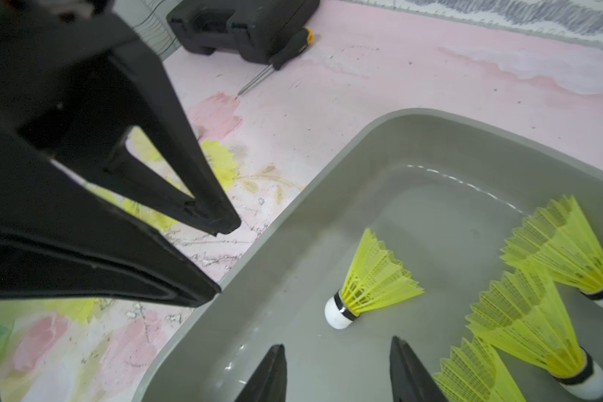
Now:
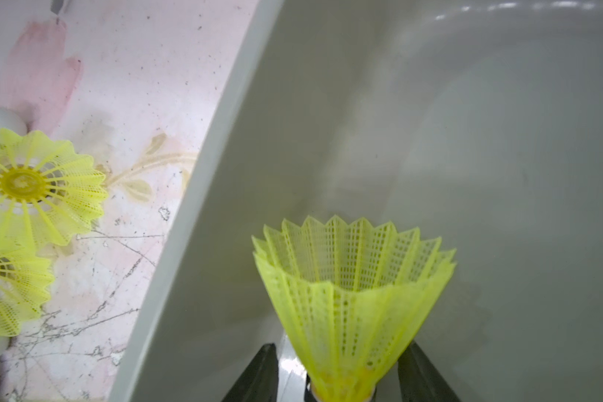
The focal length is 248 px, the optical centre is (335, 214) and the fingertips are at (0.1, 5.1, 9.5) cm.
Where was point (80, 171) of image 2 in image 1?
[222, 167]
